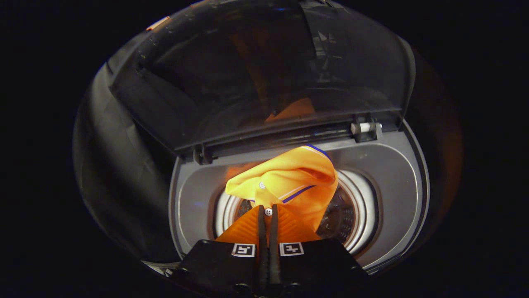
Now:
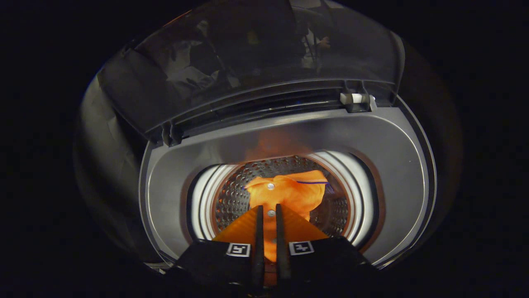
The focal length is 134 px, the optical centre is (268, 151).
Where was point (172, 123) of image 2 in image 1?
[203, 146]
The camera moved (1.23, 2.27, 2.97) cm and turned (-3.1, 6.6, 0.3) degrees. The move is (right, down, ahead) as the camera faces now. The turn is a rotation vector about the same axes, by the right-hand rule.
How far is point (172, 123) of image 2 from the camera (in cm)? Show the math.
Same point in image 1: (203, 146)
Lens distortion: too large to triangulate
Depth by eye ≈ 13.8 cm
